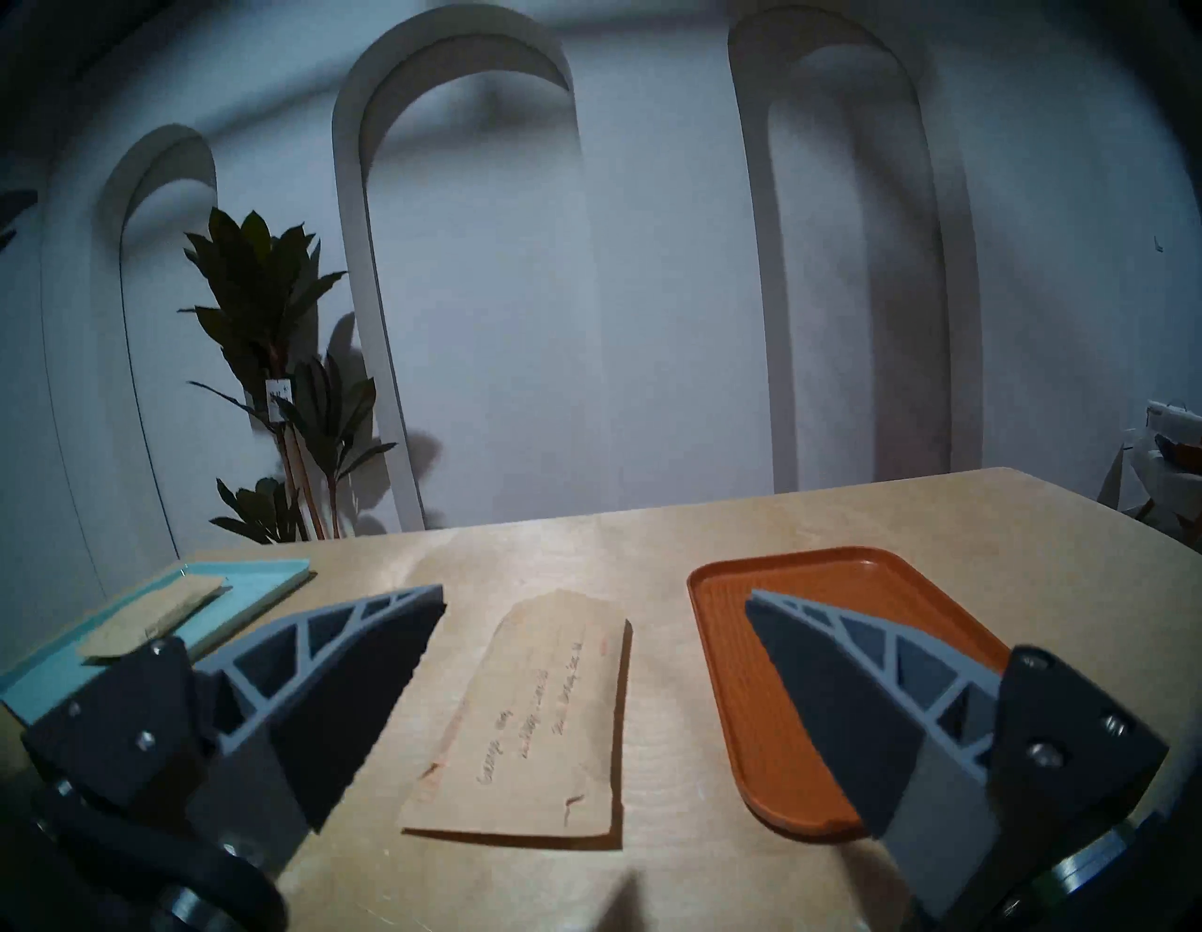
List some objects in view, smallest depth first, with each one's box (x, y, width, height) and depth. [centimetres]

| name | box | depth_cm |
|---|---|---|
| orange tray | [688, 547, 321, 294] | 19.0 |
| brown paper envelope | [398, 590, 228, 247] | 20.5 |
| green potted plant | [181, 208, 165, 331] | 116.6 |
| green potted plant | [210, 478, 92, 66] | 123.9 |
| green potted plant | [277, 356, 118, 182] | 138.1 |

